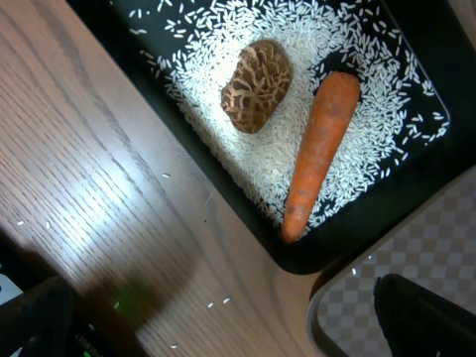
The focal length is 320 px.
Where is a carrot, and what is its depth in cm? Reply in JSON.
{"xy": [337, 94], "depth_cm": 22.1}
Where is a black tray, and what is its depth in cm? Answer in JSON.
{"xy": [339, 239], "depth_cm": 26.2}
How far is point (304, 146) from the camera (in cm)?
23.9
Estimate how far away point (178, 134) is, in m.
0.246
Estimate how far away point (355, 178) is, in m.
0.262
